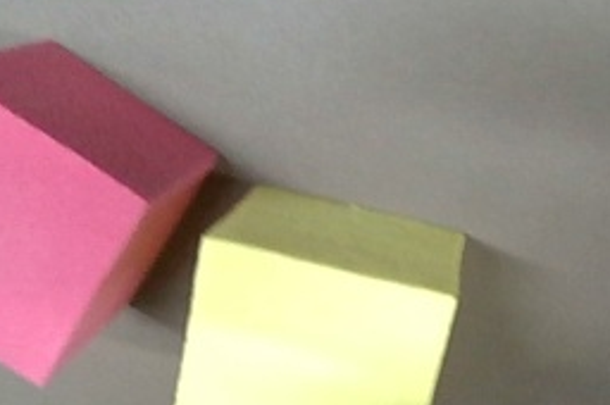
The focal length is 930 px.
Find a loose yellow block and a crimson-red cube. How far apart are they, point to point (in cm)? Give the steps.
Loose yellow block: at (315, 346), depth ≈ 22.9 cm
Crimson-red cube: at (20, 217), depth ≈ 22.3 cm
Offset in the image plane ≈ 7.8 cm
Depth offset = 22.9 - 22.3 = 0.6 cm
Total distance = √(offset in the image plane² + depth offset²) = √(7.8² + 0.6²) = 7.8 cm
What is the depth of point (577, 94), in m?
0.267
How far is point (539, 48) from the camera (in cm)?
26.4
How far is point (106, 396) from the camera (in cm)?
30.1
